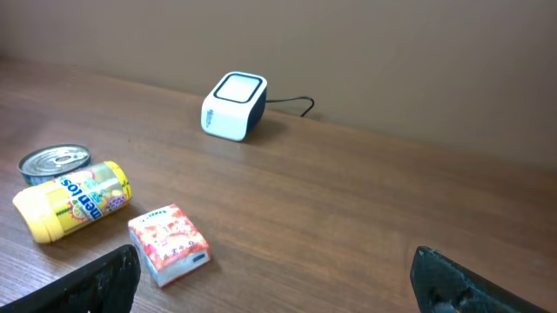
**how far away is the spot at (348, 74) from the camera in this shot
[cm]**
That's 56.3 centimeters.

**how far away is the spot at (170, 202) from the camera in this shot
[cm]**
That's 35.3 centimeters.

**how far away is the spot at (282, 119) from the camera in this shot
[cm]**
That's 60.5 centimeters.

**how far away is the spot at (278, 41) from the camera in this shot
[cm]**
That's 57.5 centimeters.

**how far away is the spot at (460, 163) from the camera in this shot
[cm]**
That's 51.6 centimeters.

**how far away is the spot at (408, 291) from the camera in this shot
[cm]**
That's 27.6 centimeters.

